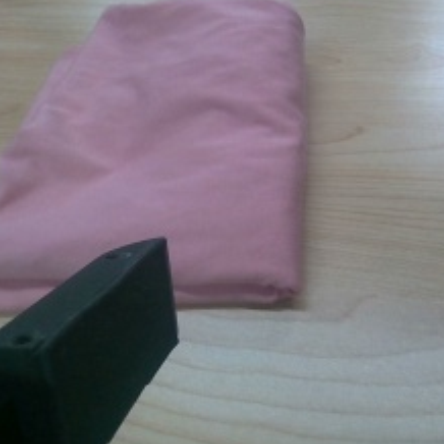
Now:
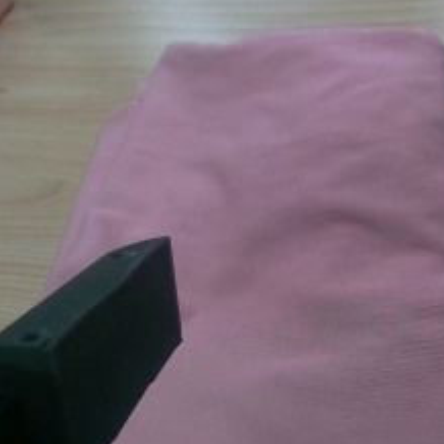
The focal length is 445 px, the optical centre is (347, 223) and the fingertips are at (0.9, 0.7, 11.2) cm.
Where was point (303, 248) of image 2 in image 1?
[187, 125]
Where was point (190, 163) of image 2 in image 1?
[117, 81]
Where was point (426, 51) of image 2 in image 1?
[280, 12]
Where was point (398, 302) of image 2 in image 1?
[240, 150]
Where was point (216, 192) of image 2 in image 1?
[133, 95]
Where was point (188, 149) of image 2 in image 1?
[116, 72]
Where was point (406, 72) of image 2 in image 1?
[263, 22]
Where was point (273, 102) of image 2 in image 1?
[175, 40]
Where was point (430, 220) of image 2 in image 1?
[267, 107]
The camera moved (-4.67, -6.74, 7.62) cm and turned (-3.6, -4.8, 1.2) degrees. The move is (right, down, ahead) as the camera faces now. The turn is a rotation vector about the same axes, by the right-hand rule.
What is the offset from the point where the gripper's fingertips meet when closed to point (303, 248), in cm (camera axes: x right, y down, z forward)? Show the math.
In image 1: (187, 125)
Lens distortion: small
Without the rotation = (187, 125) rotated by (3.6, 4.8, -1.2) degrees = (224, 101)
Parallax in y = 101 - 248 = -147 px
Pixels from centre = 101 - 223 = -122 px
Depth = (focal length × move down - pixels from centre × move ahead) / parallax = (445 × (-6.74) - (-122) × 7.62) / (-147) = (-2999.3 - (-929.64)) / (-147) = -2069.66 / (-147) = 14.1 cm
Right of the camera = (x - centre x) × depth / focal length = (303 - 347) × 14.1 / 445 = -1.4 cm
Down from the camera = (y - centre y) × depth / focal length = (248 - 223) × 14.1 / 445 = 0.8 cm
Offset = (right, down, depth) - fingertips = (-1.4, 0.8, 14.1) - (0.9, 0.7, 11.2) = (-2.3, 0.1, 2.9) cm
Is that point where the fingertips would close? no
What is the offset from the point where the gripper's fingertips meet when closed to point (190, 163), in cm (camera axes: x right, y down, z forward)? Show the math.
In image 1: (117, 81)
Lens distortion: small
Without the rotation = (117, 81) rotated by (3.6, 4.8, -1.2) degrees = (155, 60)
Parallax in y = 60 - 163 = -103 px
Pixels from centre = 60 - 223 = -163 px
Depth = (focal length × move down - pixels from centre × move ahead) / parallax = (445 × (-6.74) - (-163) × 7.62) / (-103) = (-2999.3 - (-1242.06)) / (-103) = -1757.24 / (-103) = 17.1 cm
Right of the camera = (x - centre x) × depth / focal length = (190 - 347) × 17.1 / 445 = -6.0 cm
Down from the camera = (y - centre y) × depth / focal length = (163 - 223) × 17.1 / 445 = -2.3 cm
Offset = (right, down, depth) - fingertips = (-6.0, -2.3, 17.1) - (0.9, 0.7, 11.2) = (-6.9, -3.0, 5.9) cm
Is that point where the fingertips would close? no
